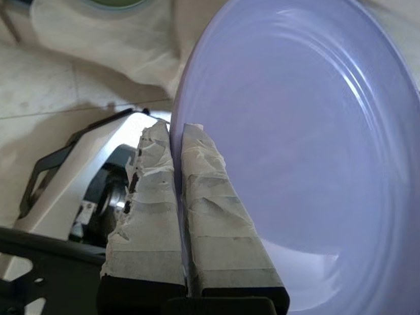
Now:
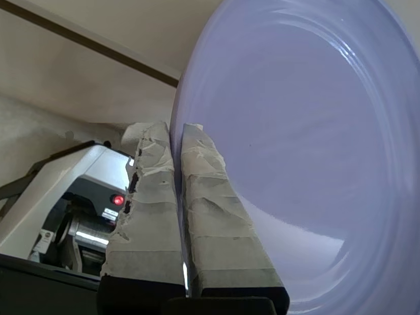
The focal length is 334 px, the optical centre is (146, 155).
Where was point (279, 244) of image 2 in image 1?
out of view
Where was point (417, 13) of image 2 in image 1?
out of view
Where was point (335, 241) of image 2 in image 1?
out of view
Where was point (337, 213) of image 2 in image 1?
out of view
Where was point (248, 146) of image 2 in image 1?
out of view
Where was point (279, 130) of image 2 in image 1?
out of view
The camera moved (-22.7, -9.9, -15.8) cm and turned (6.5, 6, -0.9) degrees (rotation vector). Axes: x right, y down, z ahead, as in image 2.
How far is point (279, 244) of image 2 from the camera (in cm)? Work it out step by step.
Match in image 1: out of view, so can't triangulate
Estimated depth ≈ 18.3 cm
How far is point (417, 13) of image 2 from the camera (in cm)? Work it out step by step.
Match in image 1: out of view, so can't triangulate
Estimated depth ≈ 29.9 cm
